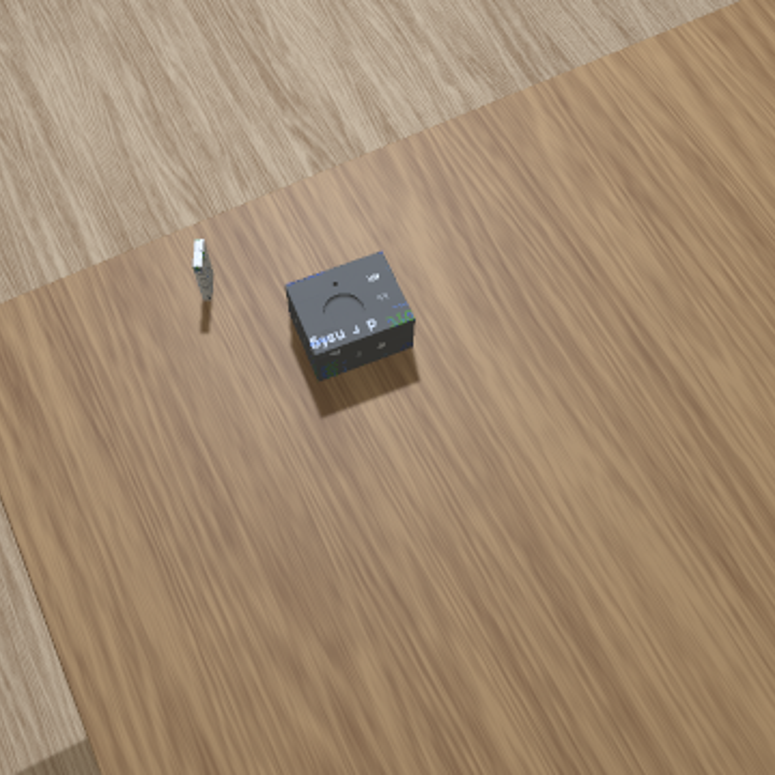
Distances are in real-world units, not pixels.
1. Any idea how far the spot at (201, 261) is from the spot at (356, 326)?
Roughly 17.2 centimeters.
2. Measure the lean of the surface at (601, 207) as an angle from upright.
Roughly 90 deg.
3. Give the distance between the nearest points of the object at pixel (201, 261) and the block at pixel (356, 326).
Roughly 8.5 centimeters.
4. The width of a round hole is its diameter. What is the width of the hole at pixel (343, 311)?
Roughly 4.1 centimeters.
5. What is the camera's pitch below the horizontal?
Roughly 66 deg.
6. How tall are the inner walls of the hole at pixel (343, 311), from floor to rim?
Roughly 0.4 centimeters.
